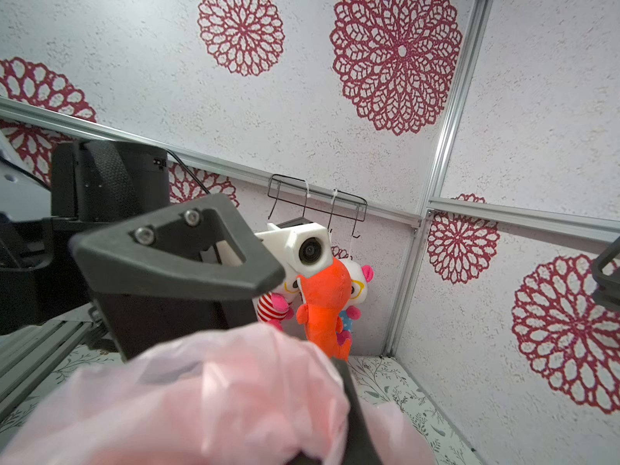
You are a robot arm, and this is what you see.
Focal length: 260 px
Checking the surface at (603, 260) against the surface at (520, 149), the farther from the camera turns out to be the surface at (520, 149).
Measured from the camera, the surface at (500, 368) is 0.47 meters away.
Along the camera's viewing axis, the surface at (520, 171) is 0.49 meters out.
